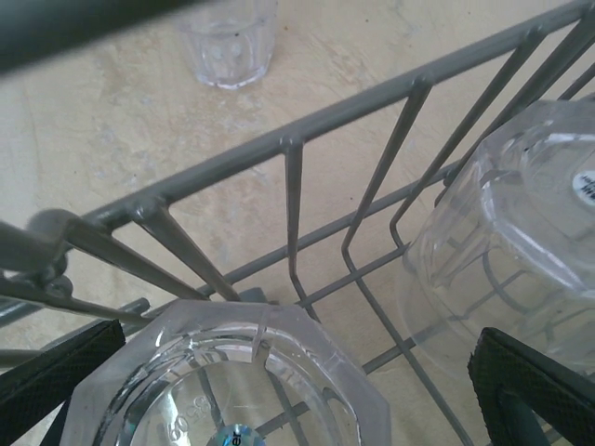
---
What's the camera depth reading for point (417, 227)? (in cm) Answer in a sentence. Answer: Point (417, 227) lies at roughly 23.2cm from the camera.
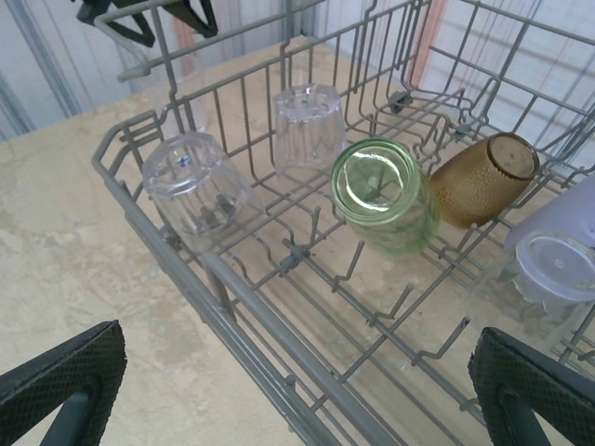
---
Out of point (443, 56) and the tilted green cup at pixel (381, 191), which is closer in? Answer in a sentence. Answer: Comparing how far point (443, 56) and the tilted green cup at pixel (381, 191) are from the camera, the nearer is the tilted green cup at pixel (381, 191).
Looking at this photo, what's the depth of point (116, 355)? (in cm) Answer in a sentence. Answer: Point (116, 355) lies at roughly 9.3cm from the camera.
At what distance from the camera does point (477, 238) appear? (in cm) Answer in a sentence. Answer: The camera's distance to point (477, 238) comes out to 38.5cm.
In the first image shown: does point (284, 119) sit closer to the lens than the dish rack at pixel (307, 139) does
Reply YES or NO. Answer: NO
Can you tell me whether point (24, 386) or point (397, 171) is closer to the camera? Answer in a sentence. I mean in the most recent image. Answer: Measured from the camera, the closer of point (24, 386) and point (397, 171) is point (24, 386).
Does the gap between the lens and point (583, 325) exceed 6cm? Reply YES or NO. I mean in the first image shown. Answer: YES
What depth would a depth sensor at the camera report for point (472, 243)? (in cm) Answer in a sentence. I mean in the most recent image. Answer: From where the picture was taken, point (472, 243) is about 38.1cm away.
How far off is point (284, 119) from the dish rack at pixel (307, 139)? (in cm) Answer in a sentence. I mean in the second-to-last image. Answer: A straight line from the dish rack at pixel (307, 139) to point (284, 119) would be 19.7cm long.
